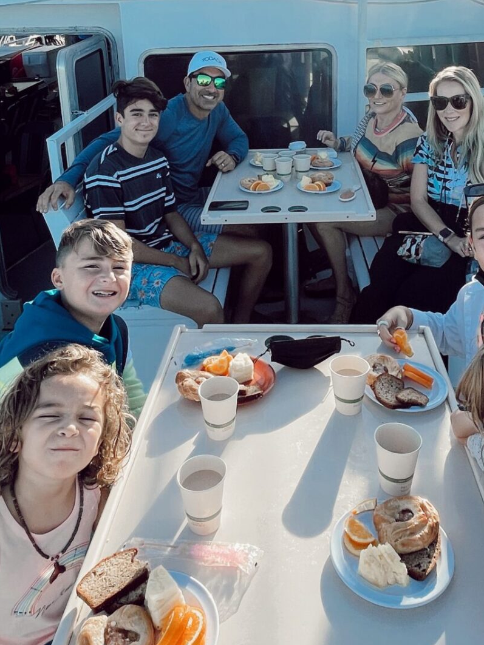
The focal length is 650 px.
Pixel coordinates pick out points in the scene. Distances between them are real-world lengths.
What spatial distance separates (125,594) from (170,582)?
11 centimetres

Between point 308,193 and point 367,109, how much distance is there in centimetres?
89

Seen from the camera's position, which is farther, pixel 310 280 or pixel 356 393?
pixel 310 280

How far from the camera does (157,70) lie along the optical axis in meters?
4.74

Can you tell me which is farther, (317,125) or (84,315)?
(317,125)

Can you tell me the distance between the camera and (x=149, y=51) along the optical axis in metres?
4.53

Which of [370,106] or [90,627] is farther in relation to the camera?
[370,106]

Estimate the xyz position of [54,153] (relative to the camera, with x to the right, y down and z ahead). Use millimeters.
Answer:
(-1041, -960, 3602)

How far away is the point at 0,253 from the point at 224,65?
8.14 ft

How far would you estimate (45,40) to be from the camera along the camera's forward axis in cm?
1020

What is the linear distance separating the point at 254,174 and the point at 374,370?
7.05 feet

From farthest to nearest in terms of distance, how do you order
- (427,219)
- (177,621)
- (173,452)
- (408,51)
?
(408,51), (427,219), (173,452), (177,621)

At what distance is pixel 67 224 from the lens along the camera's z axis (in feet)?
12.2

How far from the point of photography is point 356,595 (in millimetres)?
1645

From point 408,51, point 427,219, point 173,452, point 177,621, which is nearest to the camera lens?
point 177,621

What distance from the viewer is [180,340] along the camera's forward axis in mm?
2661

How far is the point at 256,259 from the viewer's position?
4.18 metres

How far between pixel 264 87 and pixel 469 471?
3.63 m

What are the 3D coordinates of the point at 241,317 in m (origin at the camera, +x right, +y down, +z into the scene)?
(0.01, -0.08, 4.29)

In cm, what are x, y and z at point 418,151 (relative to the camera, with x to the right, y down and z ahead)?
(105, -102, 370)

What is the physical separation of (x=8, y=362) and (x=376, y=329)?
130 cm

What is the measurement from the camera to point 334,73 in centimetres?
466

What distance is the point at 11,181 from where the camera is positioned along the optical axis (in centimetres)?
693
